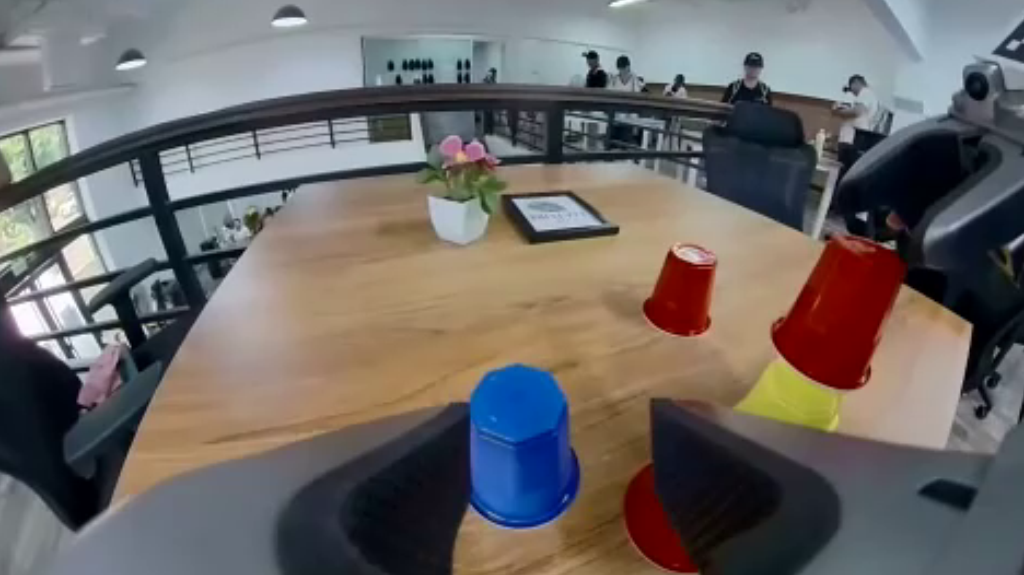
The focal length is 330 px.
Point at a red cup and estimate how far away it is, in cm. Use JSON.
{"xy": [681, 298], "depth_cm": 30.9}
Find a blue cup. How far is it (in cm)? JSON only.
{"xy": [521, 453], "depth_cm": 13.4}
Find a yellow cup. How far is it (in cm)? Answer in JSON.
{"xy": [788, 399], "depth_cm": 15.6}
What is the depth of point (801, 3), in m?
3.29
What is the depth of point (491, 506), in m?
0.15
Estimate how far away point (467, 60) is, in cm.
521.9
